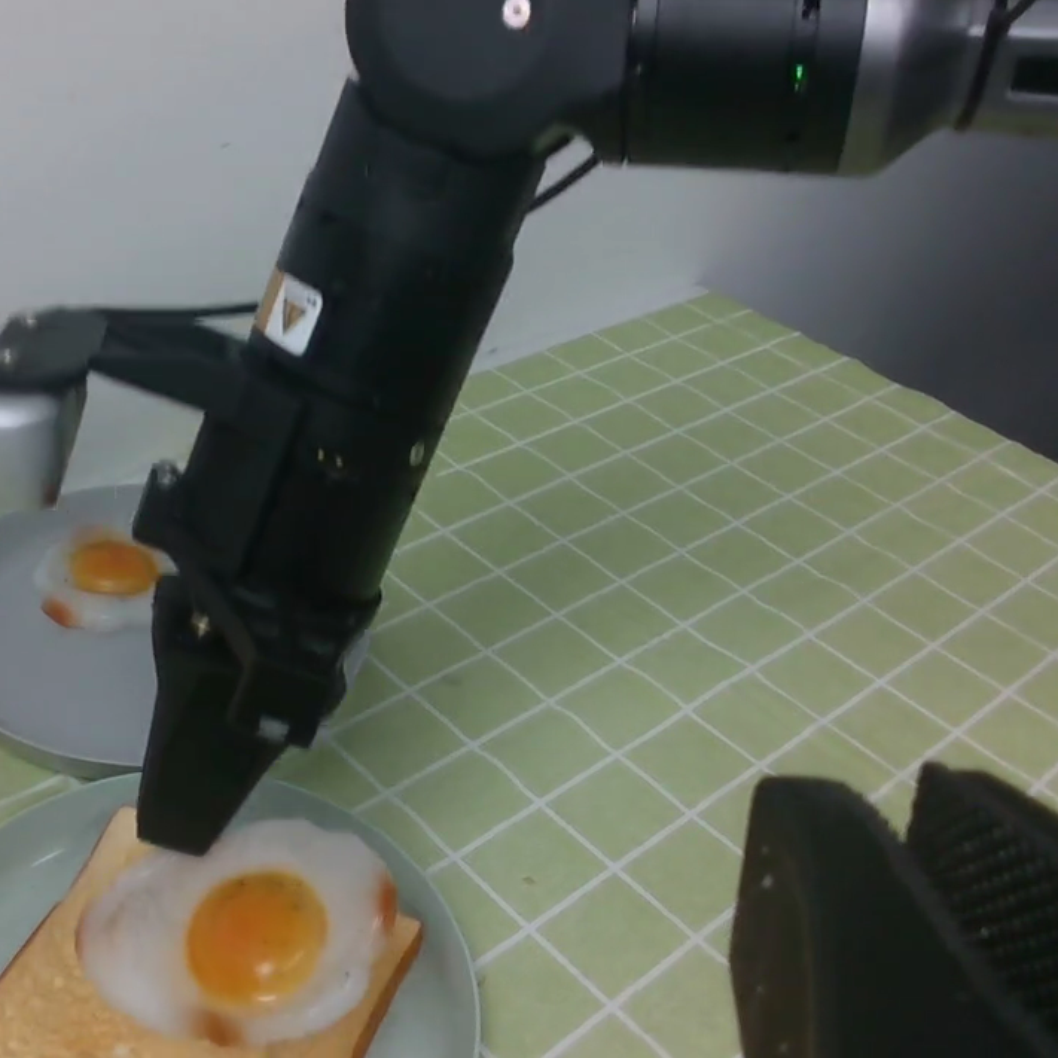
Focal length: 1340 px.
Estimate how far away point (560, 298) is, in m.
0.921
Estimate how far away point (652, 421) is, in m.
0.892
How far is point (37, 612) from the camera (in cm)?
62.3
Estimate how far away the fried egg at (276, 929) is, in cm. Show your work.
Physical size ≈ 10.4 cm
Opposite edges: (94, 983), (397, 894)
Apparent size = √((397 − 94)² + (983 − 894)²) = 316 px
Depth = focal length × physical size ÷ apparent size = 1340 × 10.4 ÷ 316 = 44.1 cm
